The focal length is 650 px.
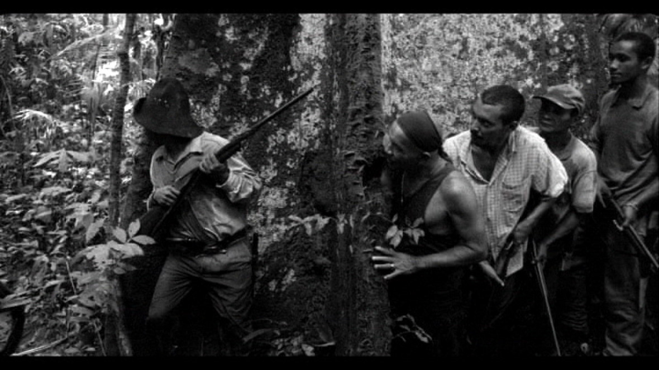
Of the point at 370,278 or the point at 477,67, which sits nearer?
the point at 370,278

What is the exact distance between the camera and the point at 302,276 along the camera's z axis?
5.46 m

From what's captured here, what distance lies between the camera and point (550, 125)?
5.20 m

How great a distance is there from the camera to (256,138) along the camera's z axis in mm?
5434

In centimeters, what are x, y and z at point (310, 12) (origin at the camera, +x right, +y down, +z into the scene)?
(-13, -116, 434)

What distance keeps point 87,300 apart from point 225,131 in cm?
178

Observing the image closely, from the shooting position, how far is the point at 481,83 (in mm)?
6078

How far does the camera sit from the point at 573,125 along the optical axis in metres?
6.22

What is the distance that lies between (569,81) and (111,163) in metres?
4.36

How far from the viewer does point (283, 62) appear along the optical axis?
547 centimetres

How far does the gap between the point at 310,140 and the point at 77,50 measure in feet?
15.0

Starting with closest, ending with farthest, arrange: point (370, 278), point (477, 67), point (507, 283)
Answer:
point (370, 278)
point (507, 283)
point (477, 67)

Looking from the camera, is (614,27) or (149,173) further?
(614,27)

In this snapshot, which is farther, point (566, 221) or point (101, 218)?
point (101, 218)

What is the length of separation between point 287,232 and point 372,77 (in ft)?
5.64

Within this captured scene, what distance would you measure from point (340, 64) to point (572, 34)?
8.44 ft

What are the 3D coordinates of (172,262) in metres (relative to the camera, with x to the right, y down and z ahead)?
(-1.20, 0.59, 4.95)

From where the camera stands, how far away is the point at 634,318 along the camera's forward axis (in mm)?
5242

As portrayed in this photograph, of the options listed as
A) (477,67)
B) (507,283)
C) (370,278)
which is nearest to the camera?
(370,278)

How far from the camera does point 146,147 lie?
209 inches

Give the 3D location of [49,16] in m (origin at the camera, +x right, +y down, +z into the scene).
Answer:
(-3.74, -2.26, 8.65)

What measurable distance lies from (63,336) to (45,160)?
1587 mm

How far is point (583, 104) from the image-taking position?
17.3ft
